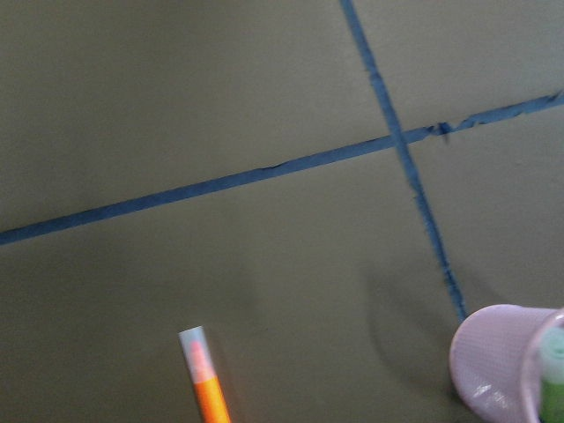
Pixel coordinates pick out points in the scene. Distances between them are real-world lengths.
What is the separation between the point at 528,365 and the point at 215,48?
0.306 metres

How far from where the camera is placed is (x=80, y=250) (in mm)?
306

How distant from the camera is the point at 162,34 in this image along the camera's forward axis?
34.3 centimetres

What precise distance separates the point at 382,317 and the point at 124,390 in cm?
18.8

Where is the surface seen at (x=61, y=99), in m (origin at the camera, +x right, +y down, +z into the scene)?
(-0.180, -0.094, 0.333)

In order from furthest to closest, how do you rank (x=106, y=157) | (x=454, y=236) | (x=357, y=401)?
(x=106, y=157) > (x=454, y=236) > (x=357, y=401)

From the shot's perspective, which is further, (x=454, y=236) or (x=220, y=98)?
(x=220, y=98)

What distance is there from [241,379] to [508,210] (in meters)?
0.229

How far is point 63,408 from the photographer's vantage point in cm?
28.4

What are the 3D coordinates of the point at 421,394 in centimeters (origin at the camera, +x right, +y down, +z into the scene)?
(9.5, 12.3, 27.9)

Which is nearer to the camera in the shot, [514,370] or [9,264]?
[514,370]

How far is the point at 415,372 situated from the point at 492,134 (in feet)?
0.615

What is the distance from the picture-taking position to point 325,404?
28.0 centimetres

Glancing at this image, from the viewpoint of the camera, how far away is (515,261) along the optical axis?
296 millimetres

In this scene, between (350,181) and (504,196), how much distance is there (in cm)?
11.5

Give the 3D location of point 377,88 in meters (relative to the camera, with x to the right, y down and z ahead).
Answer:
(0.076, -0.100, 0.327)

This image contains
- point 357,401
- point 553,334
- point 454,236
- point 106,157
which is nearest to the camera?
point 553,334

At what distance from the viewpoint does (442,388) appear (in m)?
0.280

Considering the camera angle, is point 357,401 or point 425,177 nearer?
point 357,401

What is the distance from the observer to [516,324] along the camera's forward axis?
22.8cm

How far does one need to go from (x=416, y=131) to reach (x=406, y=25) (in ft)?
0.307

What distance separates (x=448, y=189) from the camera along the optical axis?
0.308 meters

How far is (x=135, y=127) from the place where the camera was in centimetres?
32.6
